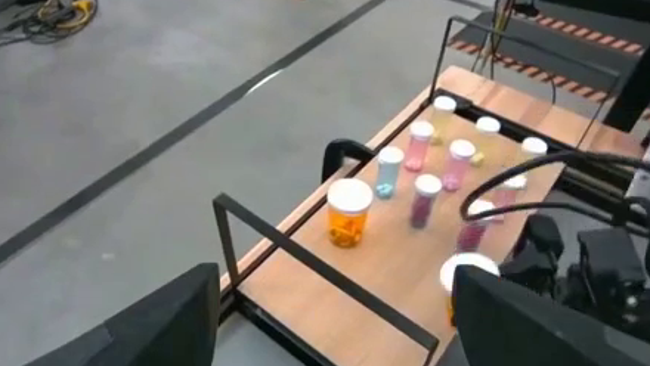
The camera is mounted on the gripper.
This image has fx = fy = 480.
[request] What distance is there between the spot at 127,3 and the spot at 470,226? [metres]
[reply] Approx. 2.8 m
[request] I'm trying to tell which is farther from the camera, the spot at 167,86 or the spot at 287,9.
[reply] The spot at 287,9
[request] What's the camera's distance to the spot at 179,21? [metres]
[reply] Approx. 2.6 m
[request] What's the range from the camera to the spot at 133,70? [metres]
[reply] Approx. 2.3 m
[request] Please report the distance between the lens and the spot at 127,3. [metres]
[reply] Approx. 2.8 m
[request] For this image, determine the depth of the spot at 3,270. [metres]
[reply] Approx. 1.5 m
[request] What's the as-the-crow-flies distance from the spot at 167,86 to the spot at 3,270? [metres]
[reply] Approx. 1.1 m
